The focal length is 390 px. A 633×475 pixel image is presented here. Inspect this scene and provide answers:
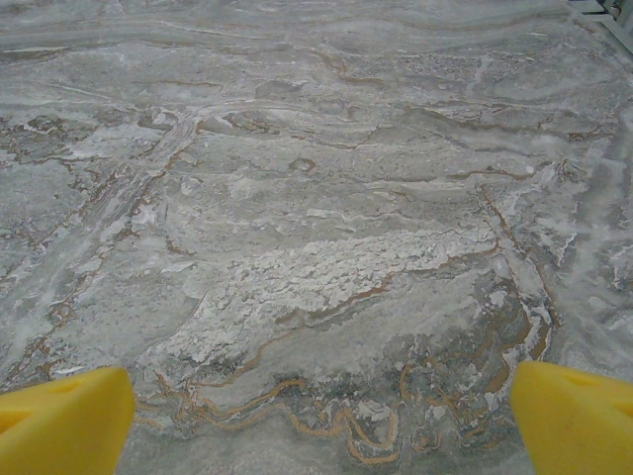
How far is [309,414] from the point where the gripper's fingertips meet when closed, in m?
0.054

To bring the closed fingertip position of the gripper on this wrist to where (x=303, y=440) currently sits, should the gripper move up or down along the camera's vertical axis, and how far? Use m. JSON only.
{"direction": "down", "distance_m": 0.035}

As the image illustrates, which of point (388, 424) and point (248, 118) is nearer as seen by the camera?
point (388, 424)

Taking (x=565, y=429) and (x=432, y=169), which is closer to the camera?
(x=565, y=429)

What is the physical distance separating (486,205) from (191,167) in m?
0.160

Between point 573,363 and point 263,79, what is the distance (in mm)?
243

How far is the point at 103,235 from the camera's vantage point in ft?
0.629

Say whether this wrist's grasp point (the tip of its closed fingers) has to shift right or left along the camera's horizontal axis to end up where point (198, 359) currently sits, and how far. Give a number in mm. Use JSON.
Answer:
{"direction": "left", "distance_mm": 49}

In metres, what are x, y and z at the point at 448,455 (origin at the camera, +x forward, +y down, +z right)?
(0.129, 0.074, 0.044)

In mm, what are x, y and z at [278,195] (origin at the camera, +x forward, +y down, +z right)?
(204, -22, -21)

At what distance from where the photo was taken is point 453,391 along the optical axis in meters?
0.141

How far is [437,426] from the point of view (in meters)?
0.135

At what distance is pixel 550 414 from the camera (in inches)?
3.15

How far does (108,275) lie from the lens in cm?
17.8

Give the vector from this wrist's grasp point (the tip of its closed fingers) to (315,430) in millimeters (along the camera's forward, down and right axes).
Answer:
(42, 33, -2)

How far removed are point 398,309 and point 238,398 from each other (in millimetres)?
72

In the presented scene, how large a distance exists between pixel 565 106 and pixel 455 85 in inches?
2.69

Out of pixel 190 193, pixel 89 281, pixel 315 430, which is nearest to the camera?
pixel 315 430

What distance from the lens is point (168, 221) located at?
196 millimetres

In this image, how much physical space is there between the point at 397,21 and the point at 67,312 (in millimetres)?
311

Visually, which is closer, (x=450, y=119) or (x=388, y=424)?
(x=388, y=424)

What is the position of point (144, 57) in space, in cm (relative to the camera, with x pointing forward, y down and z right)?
(29.5, -13.8, -13.4)

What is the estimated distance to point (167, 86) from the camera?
0.884 ft

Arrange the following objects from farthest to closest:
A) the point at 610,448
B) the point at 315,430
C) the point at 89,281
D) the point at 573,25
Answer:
the point at 573,25 → the point at 89,281 → the point at 315,430 → the point at 610,448

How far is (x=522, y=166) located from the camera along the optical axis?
21.0 centimetres

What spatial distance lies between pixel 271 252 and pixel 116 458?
0.348 feet

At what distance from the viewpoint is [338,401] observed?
14.1 centimetres
